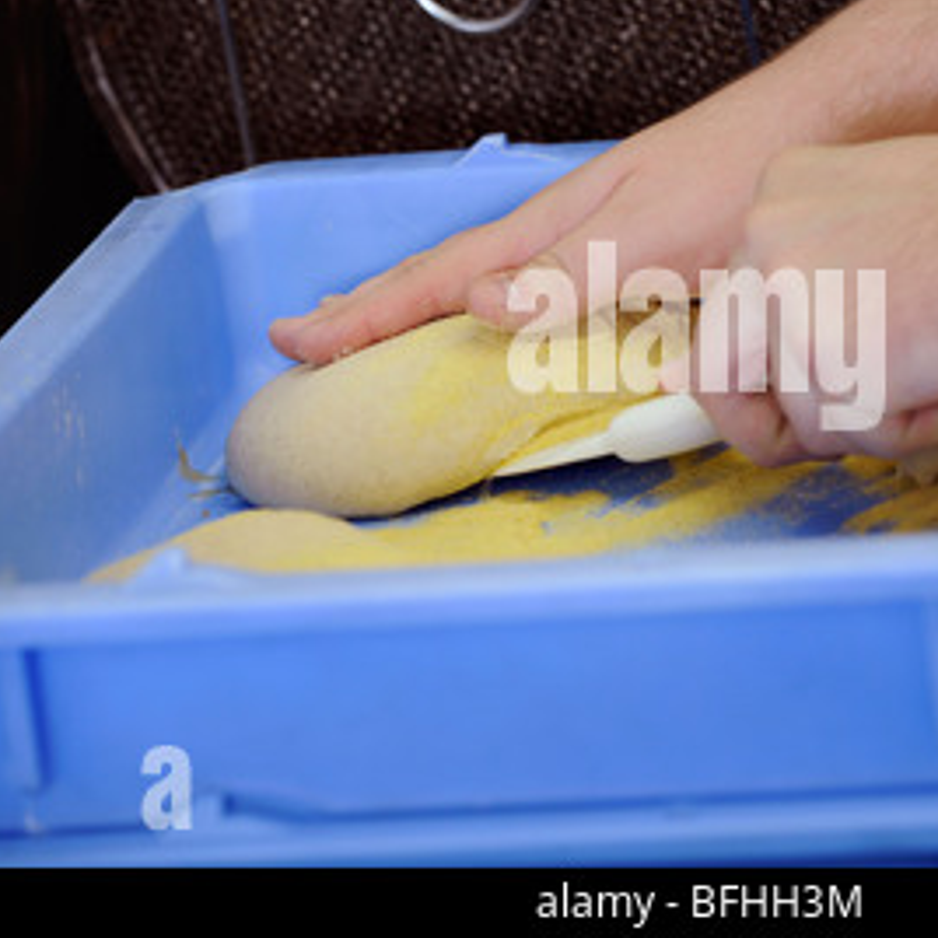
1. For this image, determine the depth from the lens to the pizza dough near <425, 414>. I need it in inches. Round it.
about 40 in
